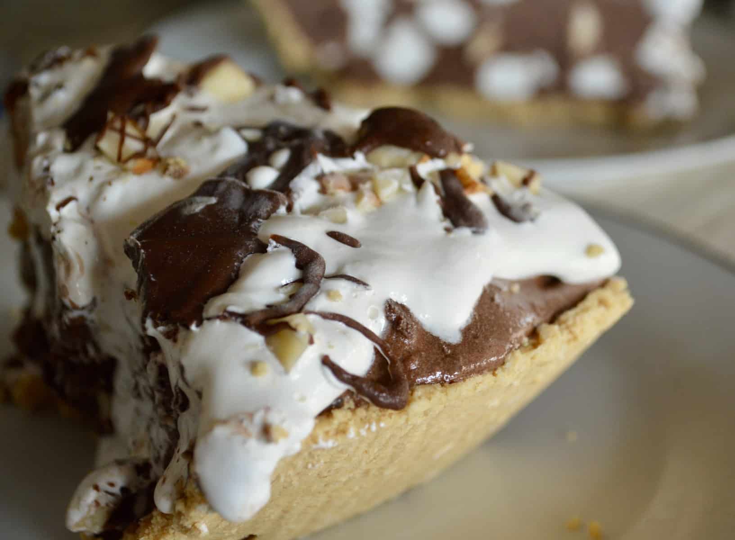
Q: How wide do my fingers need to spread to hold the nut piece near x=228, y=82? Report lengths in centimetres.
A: The width across the nut piece near x=228, y=82 works out to 1.1 centimeters.
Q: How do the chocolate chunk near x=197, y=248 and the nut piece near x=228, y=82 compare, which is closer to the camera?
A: Looking at the chocolate chunk near x=197, y=248 and the nut piece near x=228, y=82, the camera sits closer to the chocolate chunk.
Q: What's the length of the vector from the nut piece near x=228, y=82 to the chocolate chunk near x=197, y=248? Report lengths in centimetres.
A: The vector from the nut piece near x=228, y=82 to the chocolate chunk near x=197, y=248 has a length of 6.1 centimeters.
